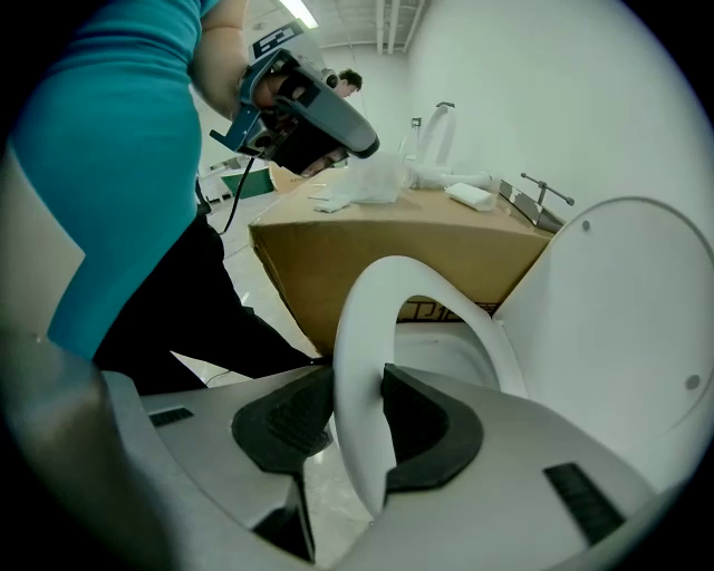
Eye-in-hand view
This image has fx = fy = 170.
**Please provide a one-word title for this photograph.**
Toilet

**Checking: how far is the spot located at (452, 357) from my camera right now? Measure in m.**
0.391 m

**Point (233, 162) closer than the spot located at (335, 248)? Answer yes or no.**
No

**What's the distance to point (414, 177) from the camera position? Measure in m.**
0.428 m

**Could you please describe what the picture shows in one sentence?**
A gripper with black fingertips holds a white toilet seat, while a person in a teal top stands to the left holding a handheld device and a cardboard box sits behind the toilet.

**Report the depth value at point (360, 201). Measure in m.**
0.328 m

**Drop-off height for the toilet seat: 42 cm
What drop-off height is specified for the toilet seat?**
The specified drop-off height is 42 cm.

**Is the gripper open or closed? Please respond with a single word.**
Closed

